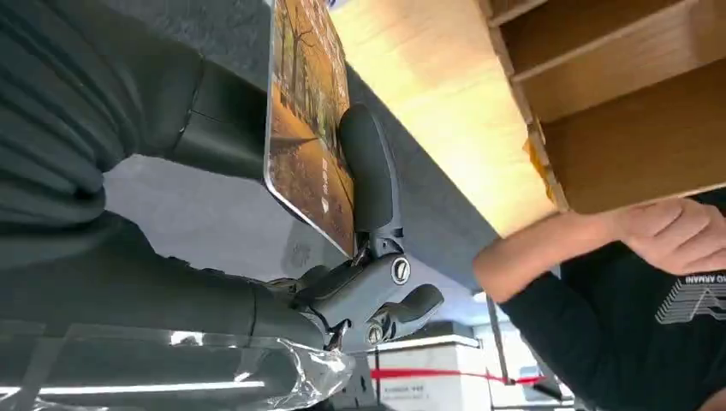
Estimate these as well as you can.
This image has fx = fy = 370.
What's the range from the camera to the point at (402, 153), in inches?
74.0 in.
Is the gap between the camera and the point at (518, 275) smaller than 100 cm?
Yes.
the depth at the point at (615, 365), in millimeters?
661 mm.
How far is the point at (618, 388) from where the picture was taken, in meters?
0.653 m.
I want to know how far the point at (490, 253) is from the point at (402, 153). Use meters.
1.304 m.
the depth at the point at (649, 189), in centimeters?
17.7 cm.
